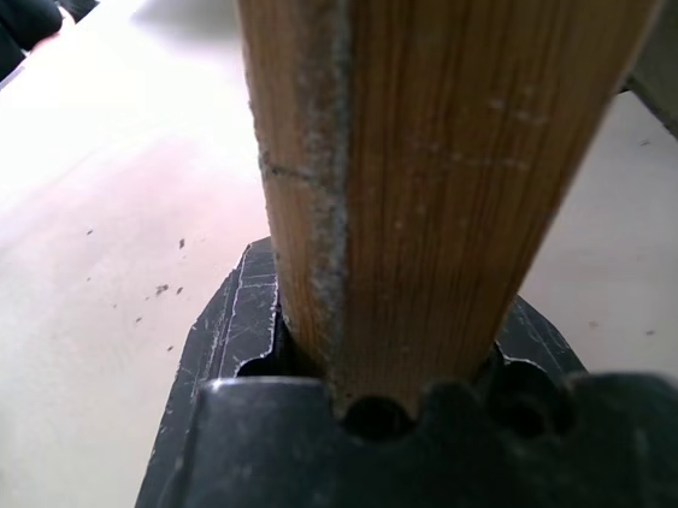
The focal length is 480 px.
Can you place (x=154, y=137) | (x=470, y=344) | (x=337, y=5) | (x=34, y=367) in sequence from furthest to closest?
(x=154, y=137) > (x=34, y=367) > (x=470, y=344) > (x=337, y=5)

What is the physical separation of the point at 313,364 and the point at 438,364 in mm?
17

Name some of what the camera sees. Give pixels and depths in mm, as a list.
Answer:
- wood rail (426, 159): 54 mm

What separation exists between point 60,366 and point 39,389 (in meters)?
0.012

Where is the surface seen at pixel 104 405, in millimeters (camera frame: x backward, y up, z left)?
(-176, -57, 88)

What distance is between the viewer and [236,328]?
0.224 ft

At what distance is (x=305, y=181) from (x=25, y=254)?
0.270m

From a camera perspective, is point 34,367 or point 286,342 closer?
point 286,342

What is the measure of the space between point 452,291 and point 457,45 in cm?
3.0

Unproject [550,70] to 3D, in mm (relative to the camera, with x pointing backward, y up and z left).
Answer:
(-48, 19, -22)

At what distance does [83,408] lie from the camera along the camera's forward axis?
17.9 cm

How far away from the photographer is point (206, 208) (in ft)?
0.734

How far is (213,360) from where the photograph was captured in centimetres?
6.4

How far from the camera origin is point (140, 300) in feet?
0.669

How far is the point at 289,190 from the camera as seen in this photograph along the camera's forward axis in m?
0.061

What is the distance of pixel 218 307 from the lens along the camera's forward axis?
2.93 inches

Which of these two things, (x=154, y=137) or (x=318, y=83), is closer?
(x=318, y=83)

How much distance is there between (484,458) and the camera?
0.178 feet
